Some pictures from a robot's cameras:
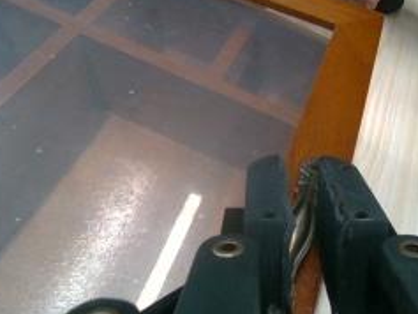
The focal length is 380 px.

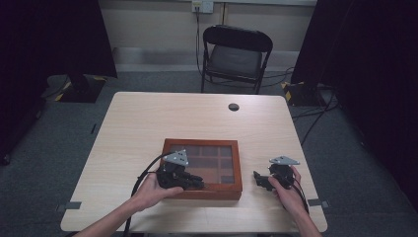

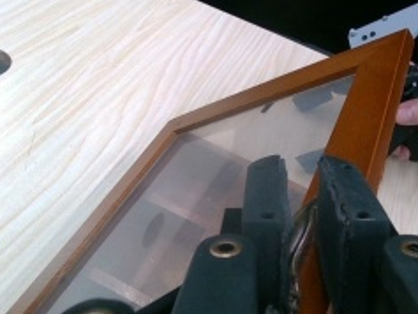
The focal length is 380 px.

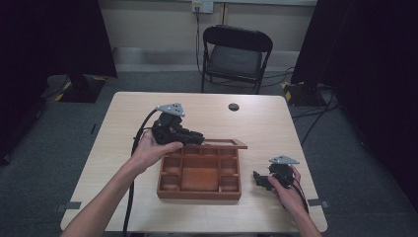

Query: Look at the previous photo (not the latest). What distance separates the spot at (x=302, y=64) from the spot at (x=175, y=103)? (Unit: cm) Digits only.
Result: 18.4
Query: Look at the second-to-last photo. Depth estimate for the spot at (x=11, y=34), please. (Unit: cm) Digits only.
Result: 45.0
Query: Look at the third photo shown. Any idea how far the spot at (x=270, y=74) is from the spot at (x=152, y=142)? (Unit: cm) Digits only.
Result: 19.4
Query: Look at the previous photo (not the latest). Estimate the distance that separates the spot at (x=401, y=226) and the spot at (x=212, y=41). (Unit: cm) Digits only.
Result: 31.6
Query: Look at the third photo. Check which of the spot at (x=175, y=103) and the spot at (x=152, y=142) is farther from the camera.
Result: spot at (x=175, y=103)
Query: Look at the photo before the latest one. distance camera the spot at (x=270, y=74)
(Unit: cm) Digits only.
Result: 46.8
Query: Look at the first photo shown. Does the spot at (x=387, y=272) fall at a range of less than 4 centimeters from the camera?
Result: nope
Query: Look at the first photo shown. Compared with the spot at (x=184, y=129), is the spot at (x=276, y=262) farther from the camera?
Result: nope
